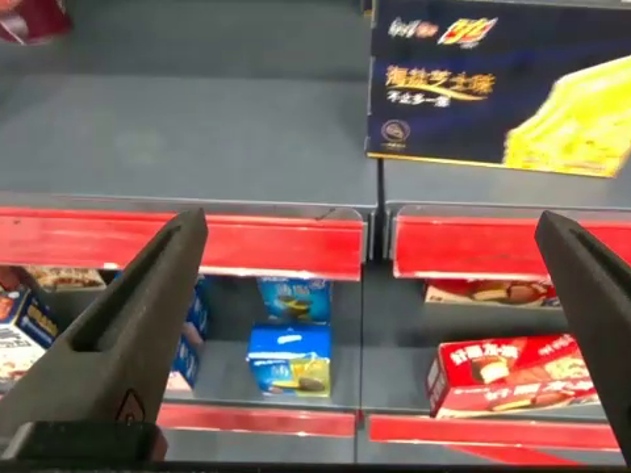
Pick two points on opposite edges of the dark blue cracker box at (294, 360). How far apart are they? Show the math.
Actual size ≈ 9.8 cm
Endpoints: (247, 360), (330, 360)
Size in the image = 330 - 247 = 83 px
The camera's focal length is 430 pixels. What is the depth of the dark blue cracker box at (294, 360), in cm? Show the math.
Distance = focal length * actual size / size in the image = 430 * 9.8 / 83 = 50.8 cm
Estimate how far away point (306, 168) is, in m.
0.285
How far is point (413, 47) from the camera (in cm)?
22.6
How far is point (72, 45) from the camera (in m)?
0.391
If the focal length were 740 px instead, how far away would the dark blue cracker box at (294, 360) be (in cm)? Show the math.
Distance = focal length * actual size / size in the image = 740 * 9.8 / 83 = 87.4 cm
